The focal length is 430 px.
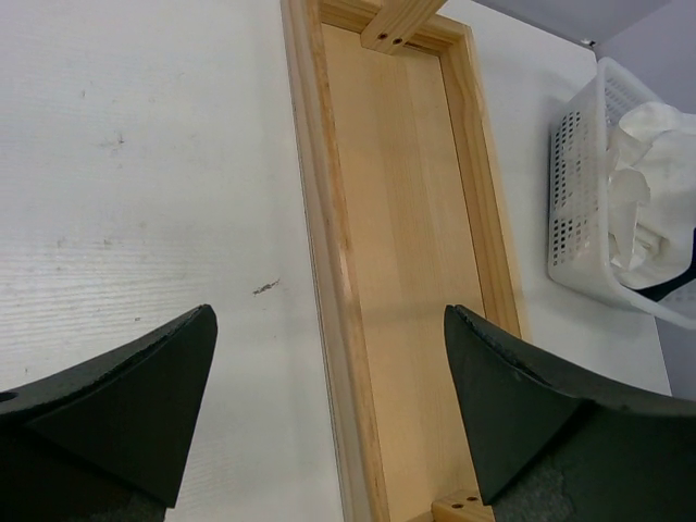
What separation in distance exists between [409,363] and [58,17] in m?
0.437

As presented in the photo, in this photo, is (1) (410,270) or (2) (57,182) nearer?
(2) (57,182)

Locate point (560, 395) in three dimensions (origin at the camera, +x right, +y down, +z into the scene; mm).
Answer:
(37, 22, 72)

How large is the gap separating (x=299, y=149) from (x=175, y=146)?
0.387ft

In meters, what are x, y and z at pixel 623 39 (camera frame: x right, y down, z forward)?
(0.535, -0.435, 0.814)

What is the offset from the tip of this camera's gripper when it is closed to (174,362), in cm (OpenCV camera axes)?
(-4.1, 0.9, -3.6)

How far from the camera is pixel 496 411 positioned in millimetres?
102

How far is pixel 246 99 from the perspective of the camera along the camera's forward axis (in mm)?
412

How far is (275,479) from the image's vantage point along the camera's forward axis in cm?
36.0

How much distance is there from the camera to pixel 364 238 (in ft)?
1.472

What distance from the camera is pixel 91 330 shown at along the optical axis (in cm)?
31.2

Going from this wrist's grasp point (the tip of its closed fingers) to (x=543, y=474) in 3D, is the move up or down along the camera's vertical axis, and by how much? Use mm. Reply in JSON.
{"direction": "down", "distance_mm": 21}

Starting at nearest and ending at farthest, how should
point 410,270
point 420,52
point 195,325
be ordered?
point 195,325 → point 410,270 → point 420,52

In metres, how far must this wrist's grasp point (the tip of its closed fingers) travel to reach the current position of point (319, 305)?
0.259

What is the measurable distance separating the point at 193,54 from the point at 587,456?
1.429 feet

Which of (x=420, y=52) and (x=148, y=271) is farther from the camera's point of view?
(x=420, y=52)

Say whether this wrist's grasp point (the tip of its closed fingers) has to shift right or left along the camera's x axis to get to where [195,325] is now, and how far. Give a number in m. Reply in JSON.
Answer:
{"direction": "left", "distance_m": 0.040}

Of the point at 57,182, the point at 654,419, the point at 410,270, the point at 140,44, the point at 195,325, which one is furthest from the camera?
the point at 410,270

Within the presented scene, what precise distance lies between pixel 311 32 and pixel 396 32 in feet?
0.396

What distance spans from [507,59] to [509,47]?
0.026 m

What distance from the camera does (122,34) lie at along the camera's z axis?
363mm

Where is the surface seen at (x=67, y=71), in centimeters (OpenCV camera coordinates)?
(-22.1, -15.5, 33.6)

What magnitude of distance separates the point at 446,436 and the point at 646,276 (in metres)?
0.387

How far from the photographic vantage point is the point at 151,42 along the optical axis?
37.4 centimetres

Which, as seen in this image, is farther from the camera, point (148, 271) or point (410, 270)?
point (410, 270)

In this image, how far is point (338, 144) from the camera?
45.3 centimetres

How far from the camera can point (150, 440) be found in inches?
3.95
